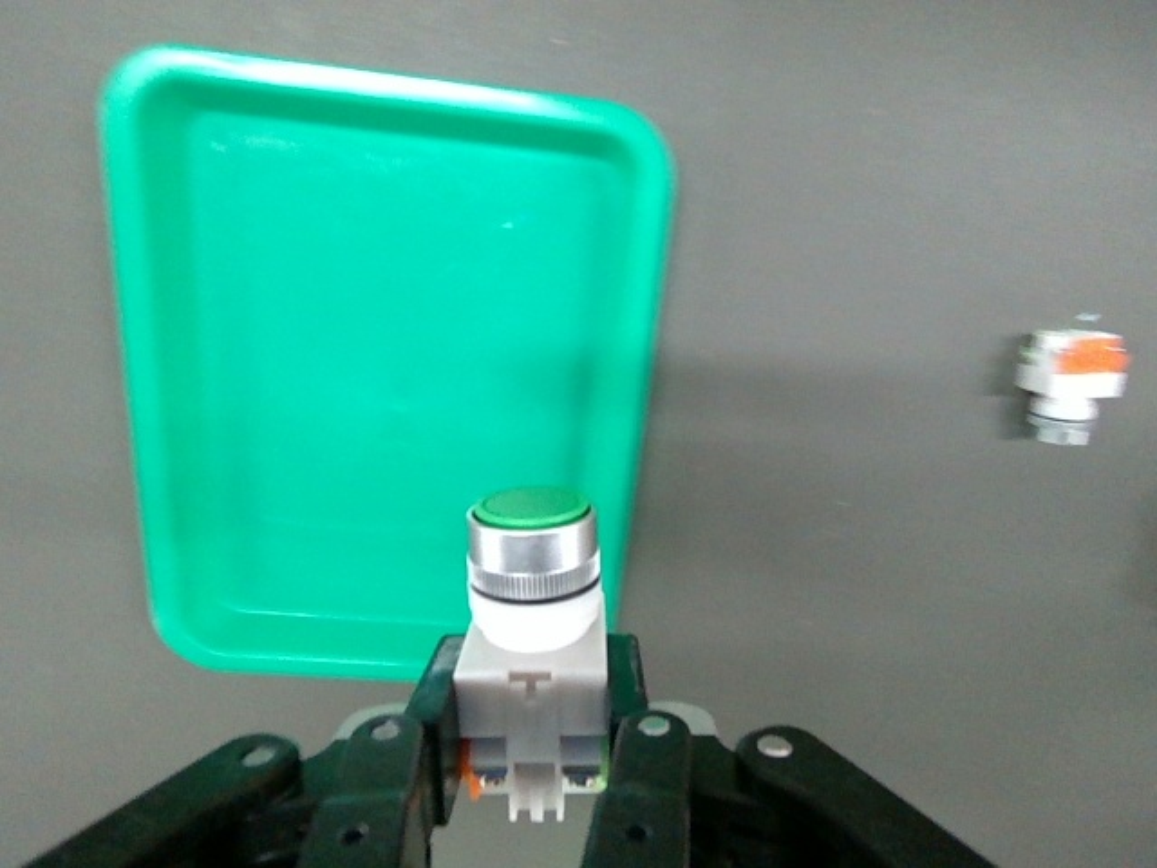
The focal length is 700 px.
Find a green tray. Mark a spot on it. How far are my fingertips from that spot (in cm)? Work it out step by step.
Where the fingertips would meet: at (540, 706), depth ≈ 16.4 cm
Green tray: at (391, 279), depth ≈ 37.0 cm
Ahead = object depth - fingertip depth = 37.0 - 16.4 = 20.6 cm
Right of the fingertips ≈ -9.2 cm
Down from the fingertips ≈ -14.8 cm
Straight-line distance = √(ahead² + right² + down²) = √(20.6² + (-9.2)² + (-14.8)²) = 27.0 cm
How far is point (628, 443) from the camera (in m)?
0.38
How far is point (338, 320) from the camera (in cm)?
37.5
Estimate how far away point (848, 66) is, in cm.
35.2
